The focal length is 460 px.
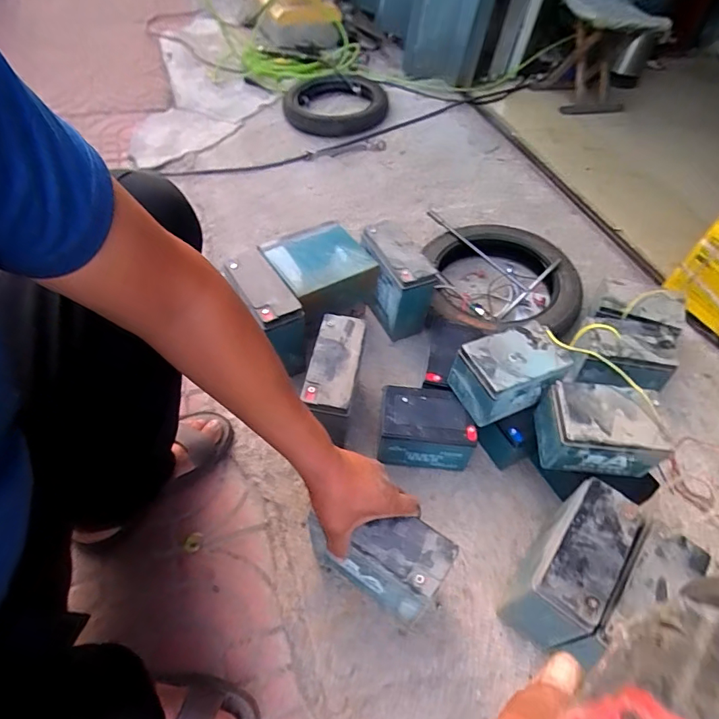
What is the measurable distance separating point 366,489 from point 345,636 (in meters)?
0.257

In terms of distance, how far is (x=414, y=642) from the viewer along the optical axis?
0.629 m

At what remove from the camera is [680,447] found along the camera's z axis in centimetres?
82.9

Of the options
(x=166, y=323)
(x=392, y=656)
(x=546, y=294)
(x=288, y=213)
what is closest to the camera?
(x=166, y=323)

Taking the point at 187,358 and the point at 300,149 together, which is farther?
the point at 300,149

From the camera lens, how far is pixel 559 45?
160.2cm

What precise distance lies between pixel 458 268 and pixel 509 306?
152 millimetres

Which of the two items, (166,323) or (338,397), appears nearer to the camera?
(166,323)

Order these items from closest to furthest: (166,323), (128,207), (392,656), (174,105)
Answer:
(128,207), (166,323), (392,656), (174,105)

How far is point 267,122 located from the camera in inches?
55.90

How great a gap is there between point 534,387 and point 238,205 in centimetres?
88.2

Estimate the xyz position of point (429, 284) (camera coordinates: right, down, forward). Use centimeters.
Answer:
(12.6, -13.6, 83.7)

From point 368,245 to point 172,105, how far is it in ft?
3.652

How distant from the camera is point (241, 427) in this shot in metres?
0.828

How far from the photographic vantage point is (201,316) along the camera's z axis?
390 millimetres

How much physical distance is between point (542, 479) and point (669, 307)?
43.6 centimetres

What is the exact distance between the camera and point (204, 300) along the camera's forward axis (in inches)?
15.35

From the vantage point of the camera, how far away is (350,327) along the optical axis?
0.736m

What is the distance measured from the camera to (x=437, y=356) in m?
0.832

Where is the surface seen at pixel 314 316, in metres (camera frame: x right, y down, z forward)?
(-0.085, -0.080, 0.860)

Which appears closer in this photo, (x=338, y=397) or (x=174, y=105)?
(x=338, y=397)

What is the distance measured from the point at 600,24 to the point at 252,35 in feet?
4.279

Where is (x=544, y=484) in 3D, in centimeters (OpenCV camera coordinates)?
(31.3, 21.2, 78.5)
